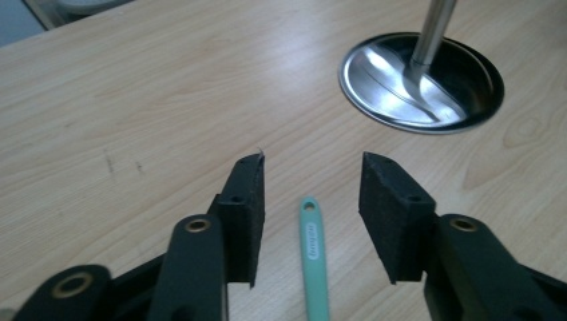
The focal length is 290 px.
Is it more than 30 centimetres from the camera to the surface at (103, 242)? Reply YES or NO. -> NO.
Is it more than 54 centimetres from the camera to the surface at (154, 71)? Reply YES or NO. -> NO.
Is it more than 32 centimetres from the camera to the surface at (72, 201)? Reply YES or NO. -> NO.
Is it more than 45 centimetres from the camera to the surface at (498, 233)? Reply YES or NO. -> NO.
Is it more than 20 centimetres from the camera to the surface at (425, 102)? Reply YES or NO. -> YES.
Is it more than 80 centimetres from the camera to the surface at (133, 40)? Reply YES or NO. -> NO.
